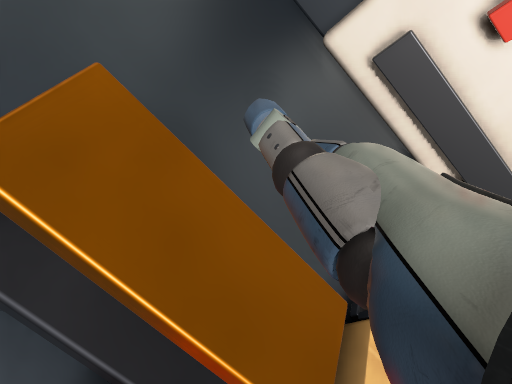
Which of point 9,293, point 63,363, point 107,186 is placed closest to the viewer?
point 107,186

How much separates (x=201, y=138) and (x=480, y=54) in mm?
676

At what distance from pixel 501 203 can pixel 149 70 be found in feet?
1.527

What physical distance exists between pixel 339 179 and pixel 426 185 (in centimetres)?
1.9

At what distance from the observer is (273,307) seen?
0.284 meters

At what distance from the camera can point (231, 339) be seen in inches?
9.73

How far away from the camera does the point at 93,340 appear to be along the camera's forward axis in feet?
0.907

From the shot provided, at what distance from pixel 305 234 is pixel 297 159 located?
0.022 m

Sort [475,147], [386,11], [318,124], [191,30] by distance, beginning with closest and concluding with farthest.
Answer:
[191,30], [318,124], [386,11], [475,147]

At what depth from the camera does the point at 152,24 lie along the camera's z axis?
508 millimetres

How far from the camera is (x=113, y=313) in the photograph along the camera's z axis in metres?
0.294

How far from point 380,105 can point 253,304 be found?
796 mm

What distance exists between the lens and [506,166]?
2.951ft

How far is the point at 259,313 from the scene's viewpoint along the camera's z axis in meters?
0.272

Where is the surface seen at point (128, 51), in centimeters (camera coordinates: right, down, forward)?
(-15.8, -17.4, 45.7)

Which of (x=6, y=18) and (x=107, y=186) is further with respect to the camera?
(x=6, y=18)

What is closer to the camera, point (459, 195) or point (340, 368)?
point (459, 195)

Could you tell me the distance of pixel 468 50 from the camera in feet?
2.616

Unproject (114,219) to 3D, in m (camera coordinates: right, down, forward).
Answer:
(-0.087, 0.017, 0.226)

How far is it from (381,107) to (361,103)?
6.0cm

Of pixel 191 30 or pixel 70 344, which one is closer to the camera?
pixel 70 344

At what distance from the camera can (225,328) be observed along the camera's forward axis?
0.248m

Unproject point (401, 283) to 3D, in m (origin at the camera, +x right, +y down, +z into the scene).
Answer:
(0.024, 0.015, 0.061)
